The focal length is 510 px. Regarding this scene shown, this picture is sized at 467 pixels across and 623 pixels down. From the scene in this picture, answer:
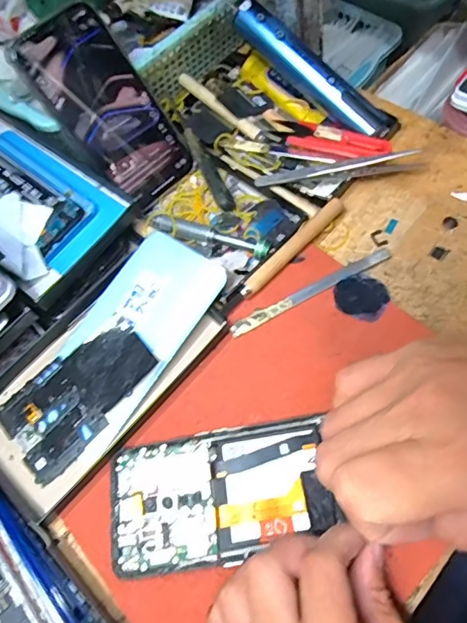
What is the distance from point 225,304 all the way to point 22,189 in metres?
0.18

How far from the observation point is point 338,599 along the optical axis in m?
0.23

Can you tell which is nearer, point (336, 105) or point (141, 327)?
point (141, 327)

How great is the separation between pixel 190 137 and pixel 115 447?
25.3cm

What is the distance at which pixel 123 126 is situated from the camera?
1.302 feet

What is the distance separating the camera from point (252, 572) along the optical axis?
25.0 centimetres

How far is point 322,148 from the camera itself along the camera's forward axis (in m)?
0.40

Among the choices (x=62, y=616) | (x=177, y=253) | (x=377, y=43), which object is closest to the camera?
(x=62, y=616)

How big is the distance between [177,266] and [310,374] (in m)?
0.12

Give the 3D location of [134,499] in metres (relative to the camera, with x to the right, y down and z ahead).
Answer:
(-0.061, 0.115, 0.314)

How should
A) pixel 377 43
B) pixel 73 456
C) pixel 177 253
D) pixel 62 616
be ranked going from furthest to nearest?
1. pixel 377 43
2. pixel 177 253
3. pixel 73 456
4. pixel 62 616

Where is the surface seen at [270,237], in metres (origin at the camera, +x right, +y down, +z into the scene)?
(0.028, -0.057, 0.388)

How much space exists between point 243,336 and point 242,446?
7.8 centimetres

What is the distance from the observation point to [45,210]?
37.6cm

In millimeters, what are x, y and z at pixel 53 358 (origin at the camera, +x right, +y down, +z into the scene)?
(-127, 33, 360)

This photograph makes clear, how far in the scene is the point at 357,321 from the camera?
1.138 feet

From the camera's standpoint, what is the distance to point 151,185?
0.42m

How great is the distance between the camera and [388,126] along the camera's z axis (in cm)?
41.7

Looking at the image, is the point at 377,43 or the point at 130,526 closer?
the point at 130,526

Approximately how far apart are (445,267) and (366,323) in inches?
3.02

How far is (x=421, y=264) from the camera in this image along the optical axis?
367 mm

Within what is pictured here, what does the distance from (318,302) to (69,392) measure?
0.597ft

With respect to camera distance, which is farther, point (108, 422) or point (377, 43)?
point (377, 43)
